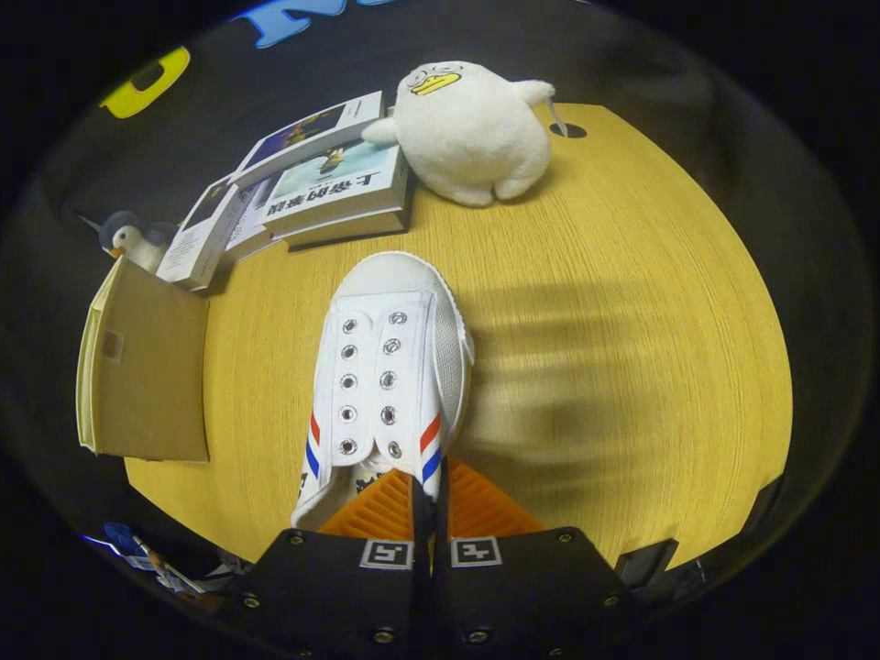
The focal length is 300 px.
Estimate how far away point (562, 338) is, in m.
0.229
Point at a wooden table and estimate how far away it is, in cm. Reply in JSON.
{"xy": [615, 367], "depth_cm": 21.0}
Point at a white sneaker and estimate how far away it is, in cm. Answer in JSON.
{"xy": [390, 367], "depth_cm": 12.9}
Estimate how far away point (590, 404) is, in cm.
20.5
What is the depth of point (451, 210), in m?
0.301
